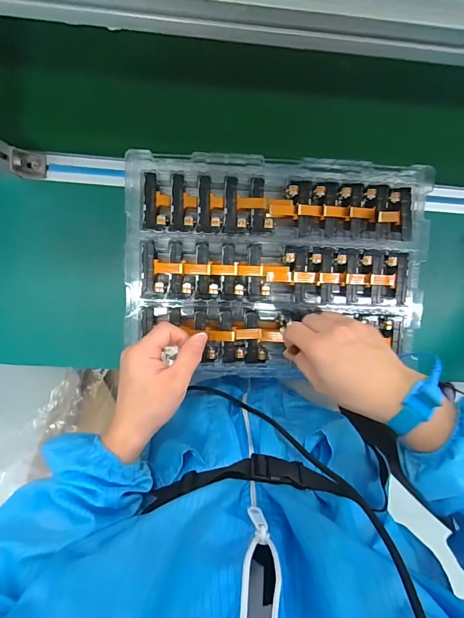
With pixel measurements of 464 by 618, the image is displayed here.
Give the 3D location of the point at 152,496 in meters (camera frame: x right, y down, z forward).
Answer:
(-0.090, 0.211, 0.427)

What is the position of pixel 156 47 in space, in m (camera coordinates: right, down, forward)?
(-0.131, -0.454, 0.661)

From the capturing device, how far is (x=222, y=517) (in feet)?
0.942

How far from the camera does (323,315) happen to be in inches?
17.56

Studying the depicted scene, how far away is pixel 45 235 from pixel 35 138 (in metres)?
0.159

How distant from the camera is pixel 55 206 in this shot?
664 mm

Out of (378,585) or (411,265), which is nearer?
(378,585)

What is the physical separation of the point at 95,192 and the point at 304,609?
2.147 feet

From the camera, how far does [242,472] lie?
385mm

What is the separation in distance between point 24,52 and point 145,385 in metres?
0.516

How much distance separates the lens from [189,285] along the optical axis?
1.588 ft

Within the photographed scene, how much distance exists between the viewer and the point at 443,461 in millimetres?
334

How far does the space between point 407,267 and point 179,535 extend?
408mm

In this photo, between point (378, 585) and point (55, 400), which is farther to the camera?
point (55, 400)

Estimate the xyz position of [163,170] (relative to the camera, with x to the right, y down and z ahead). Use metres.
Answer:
(-0.084, -0.169, 0.465)

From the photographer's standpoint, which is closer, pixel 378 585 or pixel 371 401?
pixel 378 585

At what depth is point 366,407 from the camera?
1.261 ft

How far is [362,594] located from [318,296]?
33.1 cm

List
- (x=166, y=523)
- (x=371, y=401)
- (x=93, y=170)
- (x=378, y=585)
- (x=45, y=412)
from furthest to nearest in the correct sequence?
(x=45, y=412) → (x=93, y=170) → (x=371, y=401) → (x=166, y=523) → (x=378, y=585)

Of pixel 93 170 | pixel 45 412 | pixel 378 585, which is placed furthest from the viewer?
pixel 45 412

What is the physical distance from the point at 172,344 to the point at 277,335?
0.135 meters

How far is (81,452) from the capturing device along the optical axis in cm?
39.7

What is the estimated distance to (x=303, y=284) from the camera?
493 mm
